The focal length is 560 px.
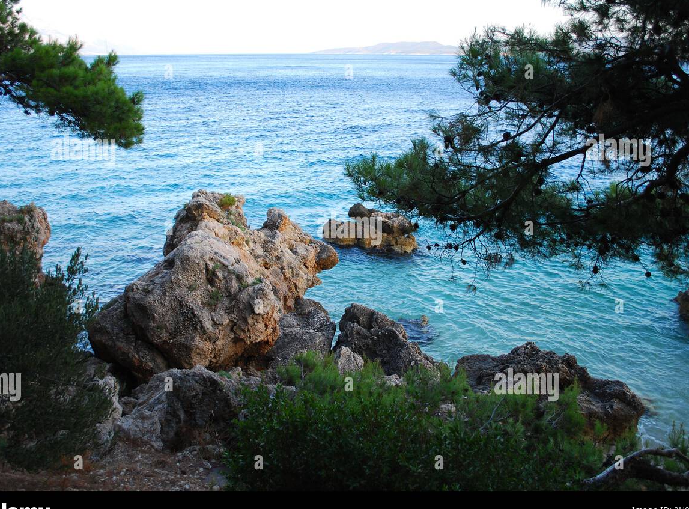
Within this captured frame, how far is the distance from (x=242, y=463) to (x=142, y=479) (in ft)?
5.62

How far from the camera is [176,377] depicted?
30.8ft

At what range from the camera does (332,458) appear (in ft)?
20.3

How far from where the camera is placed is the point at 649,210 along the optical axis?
22.7ft

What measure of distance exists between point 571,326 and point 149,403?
13.8m

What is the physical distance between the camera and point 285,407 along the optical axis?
22.5ft

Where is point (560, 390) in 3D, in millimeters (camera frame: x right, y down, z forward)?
(4733, 2972, 12126)

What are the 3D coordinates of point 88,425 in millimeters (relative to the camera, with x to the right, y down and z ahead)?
(-3229, 2155, 7026)

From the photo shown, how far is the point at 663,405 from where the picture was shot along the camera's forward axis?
13.6 meters

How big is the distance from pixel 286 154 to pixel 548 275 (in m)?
26.7

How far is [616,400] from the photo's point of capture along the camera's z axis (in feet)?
39.5

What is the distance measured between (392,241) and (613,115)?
58.4 ft

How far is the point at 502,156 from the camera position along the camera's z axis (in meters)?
7.81

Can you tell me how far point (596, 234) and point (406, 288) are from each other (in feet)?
43.7

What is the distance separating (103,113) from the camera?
7145 millimetres

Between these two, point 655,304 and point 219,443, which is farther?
point 655,304

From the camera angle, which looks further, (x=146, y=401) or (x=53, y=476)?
(x=146, y=401)

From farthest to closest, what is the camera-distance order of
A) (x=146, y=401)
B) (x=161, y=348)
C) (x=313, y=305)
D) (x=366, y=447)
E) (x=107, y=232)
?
(x=107, y=232)
(x=313, y=305)
(x=161, y=348)
(x=146, y=401)
(x=366, y=447)

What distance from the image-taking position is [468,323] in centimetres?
1838

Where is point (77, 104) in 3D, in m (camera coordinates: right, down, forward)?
(-3.30, -1.85, 6.90)

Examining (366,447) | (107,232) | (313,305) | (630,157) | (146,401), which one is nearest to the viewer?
(366,447)

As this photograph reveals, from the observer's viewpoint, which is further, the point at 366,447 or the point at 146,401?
the point at 146,401

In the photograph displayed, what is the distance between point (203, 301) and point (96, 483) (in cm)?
637
